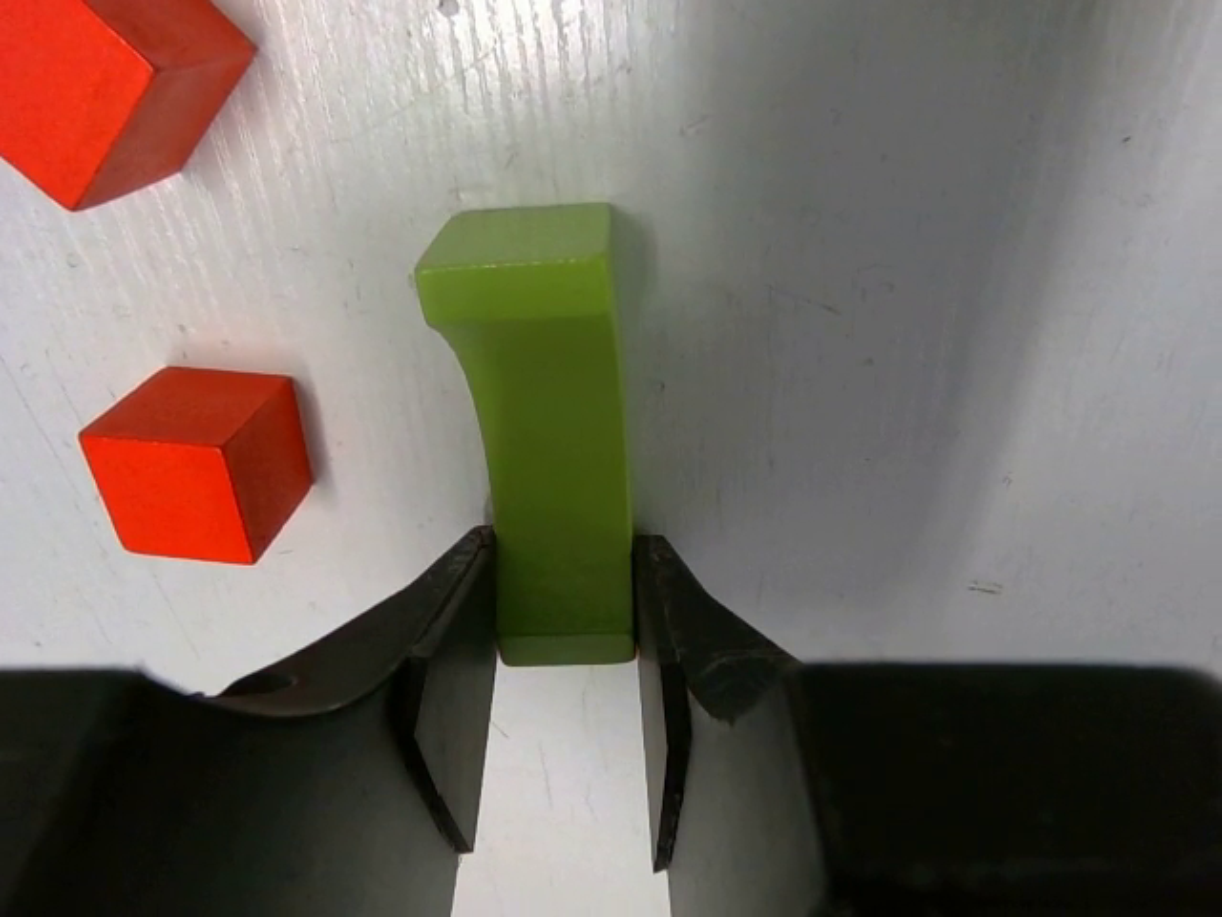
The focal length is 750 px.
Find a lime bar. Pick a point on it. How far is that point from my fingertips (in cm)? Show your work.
Where the fingertips would meet: at (569, 550), depth ≈ 14.9 cm
Lime bar: at (516, 287), depth ≈ 9.8 cm
Ahead = object depth − fingertip depth = 9.8 − 14.9 = -5.1 cm
Right of the fingertips ≈ -0.5 cm
Down from the fingertips ≈ -4.0 cm
Distance = √(ahead² + right² + down²) = √((-5.1)² + (-0.5)² + (-4.0)²) = 6.5 cm
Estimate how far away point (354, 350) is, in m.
0.132
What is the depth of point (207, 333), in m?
0.133
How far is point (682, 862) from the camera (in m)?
0.068
